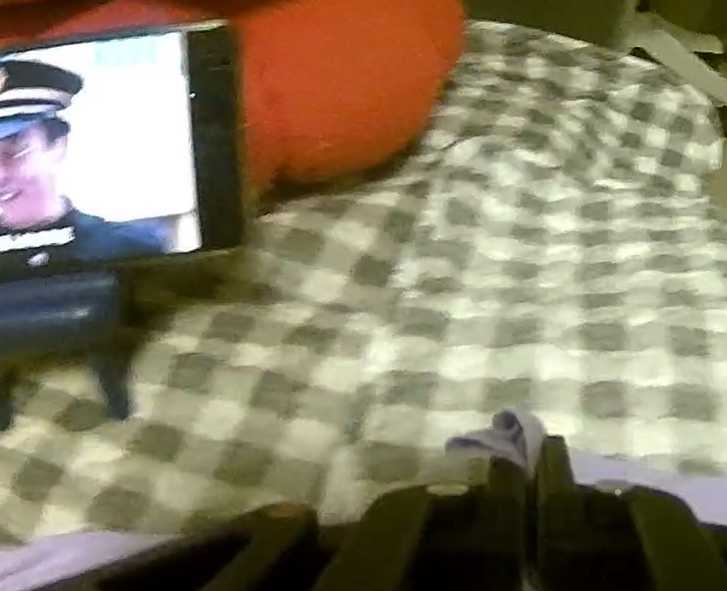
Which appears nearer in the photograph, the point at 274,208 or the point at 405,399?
the point at 405,399

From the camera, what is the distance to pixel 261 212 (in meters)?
0.357

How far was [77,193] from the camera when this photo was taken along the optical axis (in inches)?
9.37

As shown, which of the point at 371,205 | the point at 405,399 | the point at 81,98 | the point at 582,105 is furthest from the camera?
the point at 582,105

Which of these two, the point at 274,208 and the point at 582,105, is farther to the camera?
the point at 582,105

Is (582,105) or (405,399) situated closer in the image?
(405,399)

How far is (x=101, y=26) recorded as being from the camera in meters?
0.317

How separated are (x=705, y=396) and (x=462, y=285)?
0.363 feet

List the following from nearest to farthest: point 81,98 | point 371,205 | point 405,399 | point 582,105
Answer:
point 81,98 < point 405,399 < point 371,205 < point 582,105

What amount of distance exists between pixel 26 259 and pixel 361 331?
0.131 meters

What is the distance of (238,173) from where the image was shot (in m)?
0.245

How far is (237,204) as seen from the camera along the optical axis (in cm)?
24.7

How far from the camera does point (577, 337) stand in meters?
0.276

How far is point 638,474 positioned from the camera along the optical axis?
23.0cm

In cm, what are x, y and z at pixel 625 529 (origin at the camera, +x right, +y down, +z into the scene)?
(3.4, 3.2, 9.2)

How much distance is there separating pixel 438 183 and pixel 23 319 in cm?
21.1

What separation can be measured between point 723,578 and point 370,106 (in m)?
0.310

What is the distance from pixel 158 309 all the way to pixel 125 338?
0.022 meters

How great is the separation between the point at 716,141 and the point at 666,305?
0.900 ft

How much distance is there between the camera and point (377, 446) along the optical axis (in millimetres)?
248

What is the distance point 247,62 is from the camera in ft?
1.071

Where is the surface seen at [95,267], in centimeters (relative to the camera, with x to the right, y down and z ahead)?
(-9.3, -0.9, 24.5)

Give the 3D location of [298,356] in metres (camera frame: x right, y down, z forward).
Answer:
(-0.025, 0.023, 0.283)
